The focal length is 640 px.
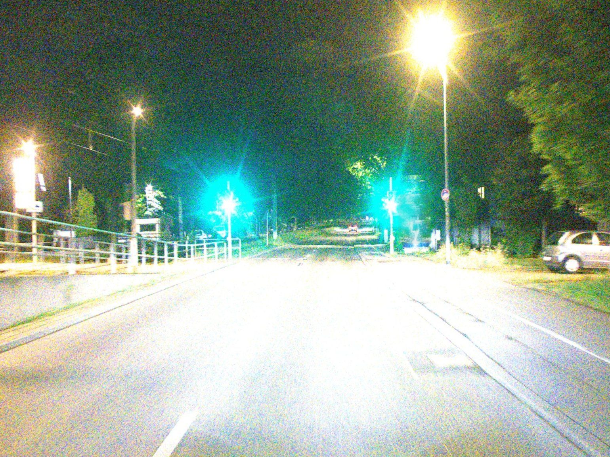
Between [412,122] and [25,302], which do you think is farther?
[412,122]

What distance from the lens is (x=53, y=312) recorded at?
425 inches

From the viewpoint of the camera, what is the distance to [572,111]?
1014cm

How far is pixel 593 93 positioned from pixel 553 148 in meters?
3.57

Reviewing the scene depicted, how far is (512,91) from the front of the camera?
1149 cm

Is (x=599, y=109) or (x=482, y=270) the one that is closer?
(x=599, y=109)

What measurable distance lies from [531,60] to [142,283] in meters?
10.4

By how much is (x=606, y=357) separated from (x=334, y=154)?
48.7 m

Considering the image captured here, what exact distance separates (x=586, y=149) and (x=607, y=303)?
2.56 m

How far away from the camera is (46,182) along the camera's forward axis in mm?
74715

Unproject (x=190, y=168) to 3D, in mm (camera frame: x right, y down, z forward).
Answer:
(-11516, -5802, 64703)

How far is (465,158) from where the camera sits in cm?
5492

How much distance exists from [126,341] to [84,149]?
1433 inches

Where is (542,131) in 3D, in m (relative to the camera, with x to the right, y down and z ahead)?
(3.96, -1.54, 10.53)

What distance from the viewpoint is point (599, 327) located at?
9015mm

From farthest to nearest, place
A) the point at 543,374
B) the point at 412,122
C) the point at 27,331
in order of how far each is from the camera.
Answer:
1. the point at 412,122
2. the point at 27,331
3. the point at 543,374

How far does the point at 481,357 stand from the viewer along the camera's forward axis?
24.9 ft

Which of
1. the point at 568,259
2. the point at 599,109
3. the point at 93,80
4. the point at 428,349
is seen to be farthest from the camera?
the point at 93,80

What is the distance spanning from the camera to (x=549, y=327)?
9238mm

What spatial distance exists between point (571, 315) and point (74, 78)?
40775 millimetres

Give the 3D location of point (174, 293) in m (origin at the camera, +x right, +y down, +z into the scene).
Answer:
(-3.10, 1.47, 15.32)

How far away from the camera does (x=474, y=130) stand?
55.1 metres

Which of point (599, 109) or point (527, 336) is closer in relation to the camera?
point (527, 336)
